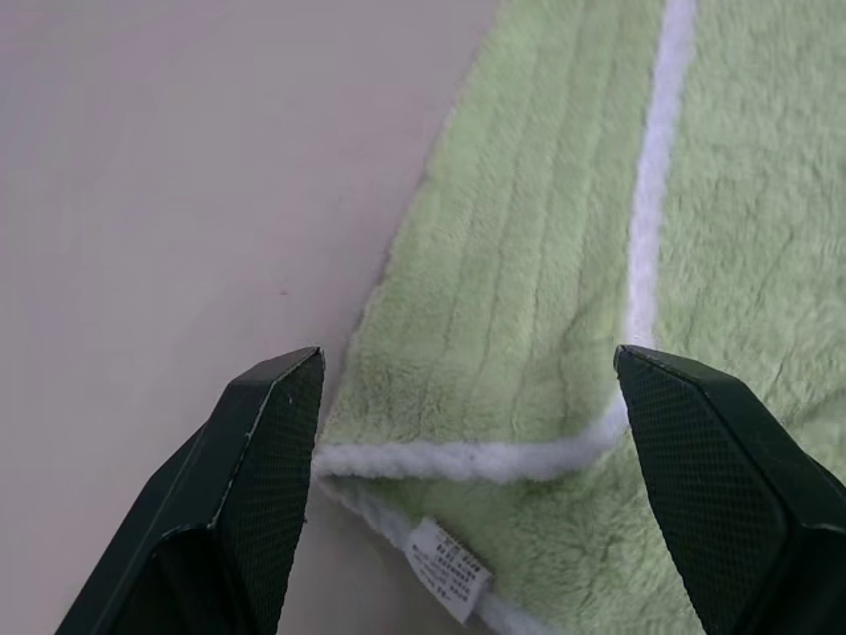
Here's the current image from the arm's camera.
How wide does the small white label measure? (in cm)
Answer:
1.3
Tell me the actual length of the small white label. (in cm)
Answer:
2.0
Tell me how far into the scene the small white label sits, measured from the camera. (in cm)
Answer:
11.7
